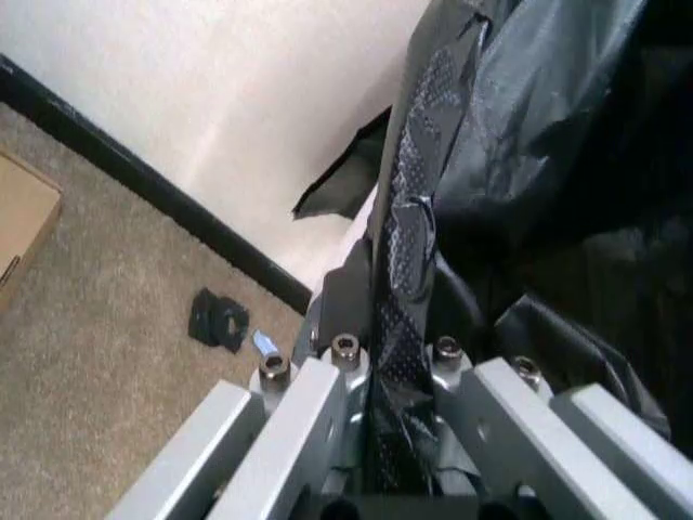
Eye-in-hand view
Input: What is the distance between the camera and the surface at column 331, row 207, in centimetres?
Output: 40.1 centimetres.
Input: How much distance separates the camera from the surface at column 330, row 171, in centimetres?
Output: 34.3 centimetres.
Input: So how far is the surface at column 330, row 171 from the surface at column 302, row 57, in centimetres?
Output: 9.0 centimetres.
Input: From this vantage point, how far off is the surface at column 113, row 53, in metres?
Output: 0.356 metres.
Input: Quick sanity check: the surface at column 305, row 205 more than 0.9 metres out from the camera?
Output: No.
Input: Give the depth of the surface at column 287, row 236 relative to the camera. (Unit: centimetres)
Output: 50.9 centimetres.
